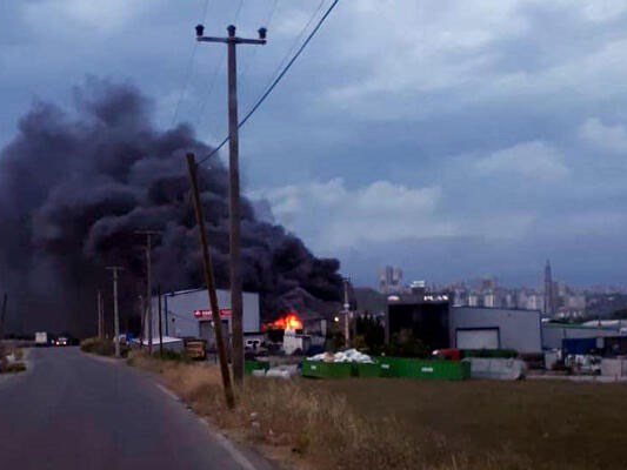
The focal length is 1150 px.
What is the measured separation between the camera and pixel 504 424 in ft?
115

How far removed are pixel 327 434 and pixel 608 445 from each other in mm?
15096

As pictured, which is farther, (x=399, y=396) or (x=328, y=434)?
(x=399, y=396)

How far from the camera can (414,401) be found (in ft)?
142

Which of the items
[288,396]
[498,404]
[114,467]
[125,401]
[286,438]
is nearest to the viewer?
[114,467]

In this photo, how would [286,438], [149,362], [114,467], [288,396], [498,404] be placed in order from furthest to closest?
[149,362], [498,404], [288,396], [286,438], [114,467]

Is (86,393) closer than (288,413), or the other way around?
(288,413)

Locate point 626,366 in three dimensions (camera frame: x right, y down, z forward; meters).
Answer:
(18.05, 7.57, 67.01)

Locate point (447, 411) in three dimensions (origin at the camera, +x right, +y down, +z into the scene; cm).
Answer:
(458, 605, 3951)

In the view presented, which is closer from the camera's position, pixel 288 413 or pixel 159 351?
pixel 288 413

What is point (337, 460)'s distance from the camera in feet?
47.9

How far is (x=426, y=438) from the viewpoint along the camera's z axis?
52.9 feet

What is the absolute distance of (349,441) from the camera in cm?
1519

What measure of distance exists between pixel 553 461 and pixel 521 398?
22.0 meters

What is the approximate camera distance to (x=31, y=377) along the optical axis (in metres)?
54.9

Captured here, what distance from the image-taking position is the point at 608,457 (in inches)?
1056

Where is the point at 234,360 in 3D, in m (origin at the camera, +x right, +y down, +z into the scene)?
(-2.08, 3.31, 30.42)

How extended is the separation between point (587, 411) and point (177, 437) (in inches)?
873

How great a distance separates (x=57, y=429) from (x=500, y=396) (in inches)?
1057

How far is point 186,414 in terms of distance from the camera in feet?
93.4

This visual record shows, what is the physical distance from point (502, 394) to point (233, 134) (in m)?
21.7

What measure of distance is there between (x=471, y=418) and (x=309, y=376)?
23902 mm

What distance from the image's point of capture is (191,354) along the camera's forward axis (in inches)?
3044
